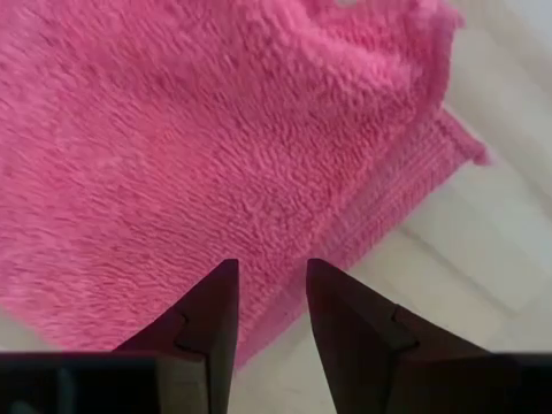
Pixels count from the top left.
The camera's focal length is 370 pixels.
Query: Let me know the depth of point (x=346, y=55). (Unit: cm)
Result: 10.7 centimeters.
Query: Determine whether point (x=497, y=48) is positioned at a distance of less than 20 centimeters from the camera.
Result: Yes.
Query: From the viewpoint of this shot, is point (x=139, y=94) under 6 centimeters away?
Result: No.
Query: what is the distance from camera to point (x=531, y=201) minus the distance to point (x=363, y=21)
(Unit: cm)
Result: 2.5 centimeters.
